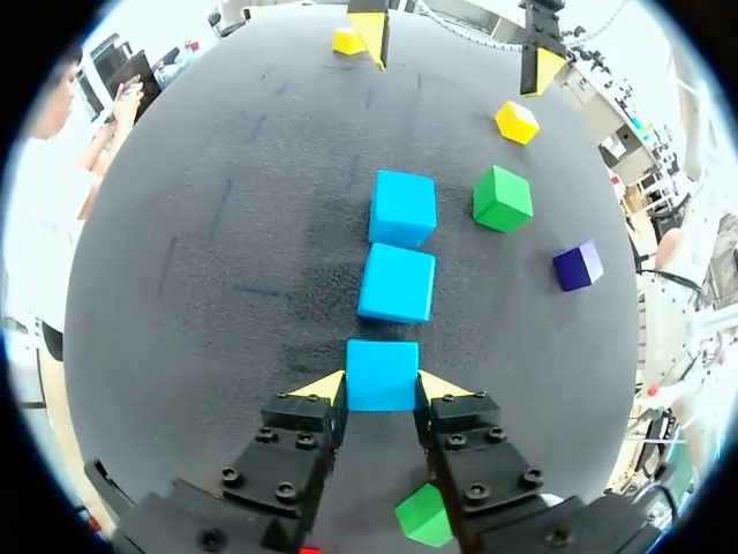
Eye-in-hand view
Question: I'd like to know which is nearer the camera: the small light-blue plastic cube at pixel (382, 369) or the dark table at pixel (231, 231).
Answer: small light-blue plastic cube

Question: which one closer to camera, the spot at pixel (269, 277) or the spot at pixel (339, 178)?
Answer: spot at pixel (269, 277)

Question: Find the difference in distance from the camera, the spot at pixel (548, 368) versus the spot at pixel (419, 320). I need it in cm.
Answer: 3.5

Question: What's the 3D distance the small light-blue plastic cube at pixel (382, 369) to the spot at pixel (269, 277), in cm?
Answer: 8.0

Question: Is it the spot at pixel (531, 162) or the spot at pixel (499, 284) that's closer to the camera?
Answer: spot at pixel (499, 284)

